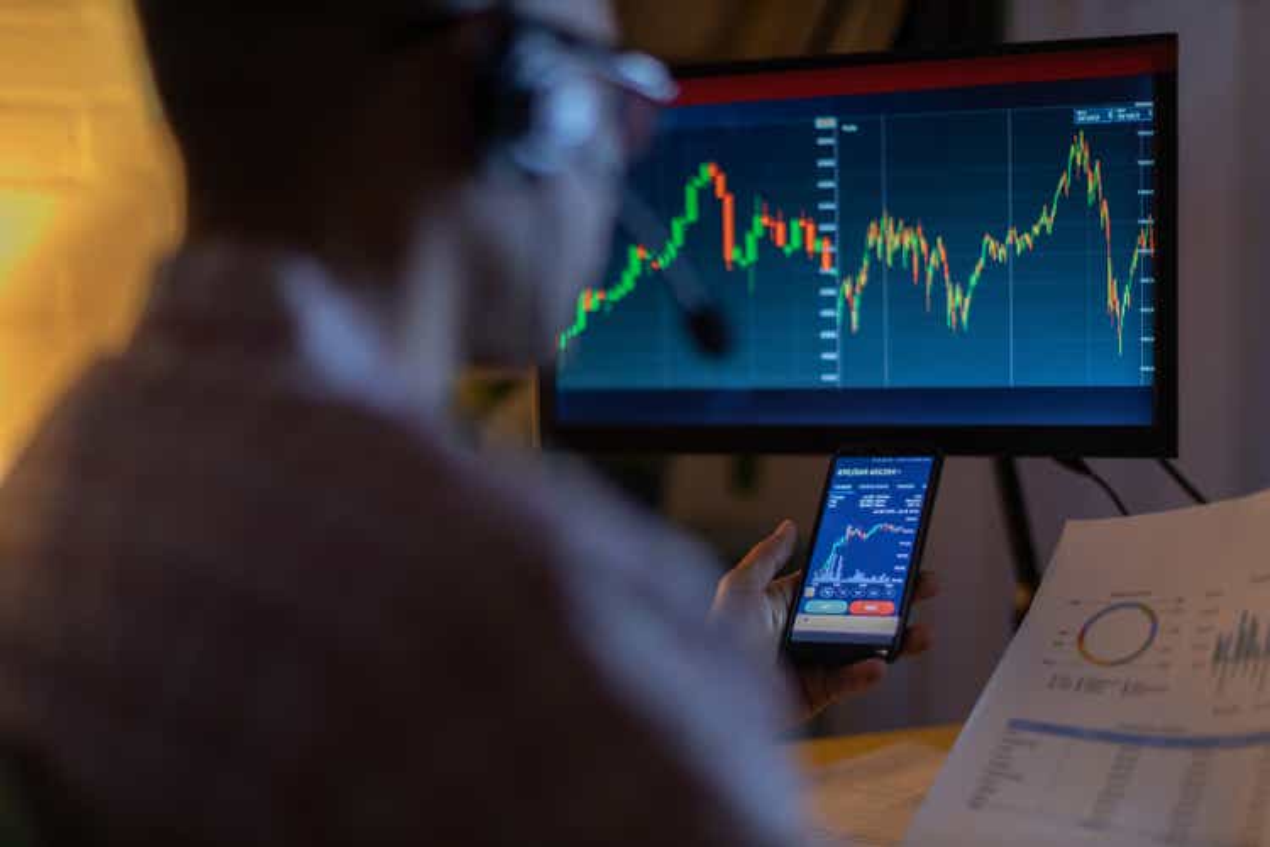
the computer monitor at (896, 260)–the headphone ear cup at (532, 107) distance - 0.61 m.
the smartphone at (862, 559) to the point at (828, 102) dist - 0.34 m.
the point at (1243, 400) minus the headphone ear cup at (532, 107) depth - 0.78 m.
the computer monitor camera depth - 1.60 m.
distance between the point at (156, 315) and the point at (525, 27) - 0.22 m.
